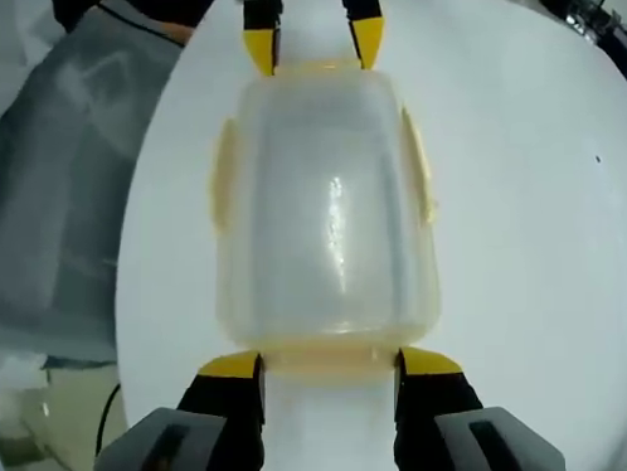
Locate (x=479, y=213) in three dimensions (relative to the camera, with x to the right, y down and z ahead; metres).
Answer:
(0.139, -0.017, 0.193)

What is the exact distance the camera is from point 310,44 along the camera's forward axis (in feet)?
0.874

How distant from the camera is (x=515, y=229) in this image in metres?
0.185

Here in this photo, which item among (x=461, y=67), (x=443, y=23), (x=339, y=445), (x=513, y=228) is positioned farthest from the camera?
(x=443, y=23)

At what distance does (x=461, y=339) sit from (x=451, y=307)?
0.027m

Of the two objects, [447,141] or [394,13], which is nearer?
[447,141]

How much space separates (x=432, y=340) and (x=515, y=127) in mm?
241

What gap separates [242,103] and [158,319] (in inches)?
8.70

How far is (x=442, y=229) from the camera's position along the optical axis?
192 millimetres

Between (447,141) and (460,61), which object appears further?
(460,61)

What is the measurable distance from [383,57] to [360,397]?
0.338m

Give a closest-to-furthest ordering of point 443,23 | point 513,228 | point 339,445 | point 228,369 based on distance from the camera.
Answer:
point 228,369
point 339,445
point 513,228
point 443,23

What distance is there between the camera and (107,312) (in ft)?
0.664

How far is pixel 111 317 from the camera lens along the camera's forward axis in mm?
203

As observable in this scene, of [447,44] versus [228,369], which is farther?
[447,44]

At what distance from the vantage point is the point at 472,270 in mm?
182

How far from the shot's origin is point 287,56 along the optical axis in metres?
0.262

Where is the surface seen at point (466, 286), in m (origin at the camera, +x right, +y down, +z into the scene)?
(0.117, 0.041, 0.179)

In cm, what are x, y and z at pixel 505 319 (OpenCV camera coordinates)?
(15.4, 7.0, 16.7)

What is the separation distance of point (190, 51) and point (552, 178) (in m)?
0.499

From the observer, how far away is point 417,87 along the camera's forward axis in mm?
234

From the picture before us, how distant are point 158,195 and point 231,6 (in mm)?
384

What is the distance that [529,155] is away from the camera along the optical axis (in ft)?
0.666
